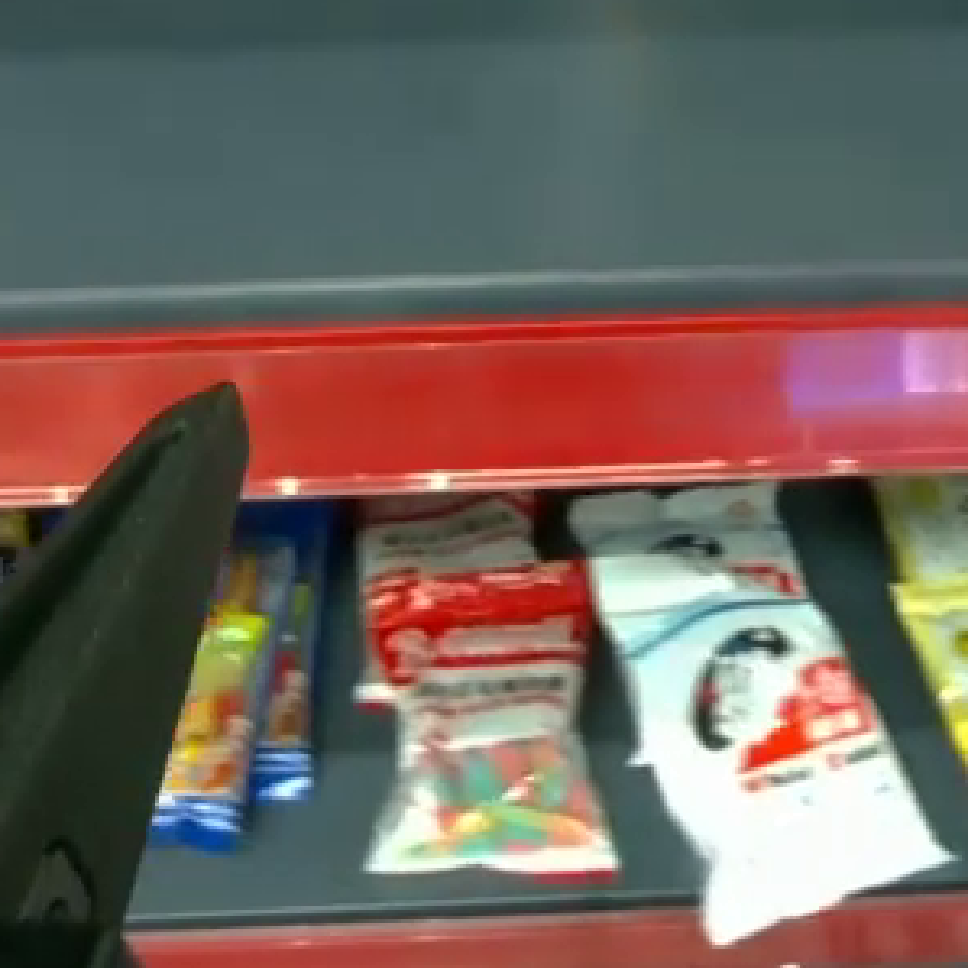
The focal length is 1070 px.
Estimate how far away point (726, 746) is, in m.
0.536
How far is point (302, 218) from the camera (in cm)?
25.3
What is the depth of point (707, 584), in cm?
56.0
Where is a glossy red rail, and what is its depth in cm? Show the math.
Location: (574, 403)
Edges: (582, 321), (588, 479)
Size in pixels = √((588 - 582)² + (479 - 321)²) = 158 px
Physical size ≈ 3.5 cm
Depth = focal length · physical size / size in pixels = 1070 · 3.5 / 158 = 23.7 cm
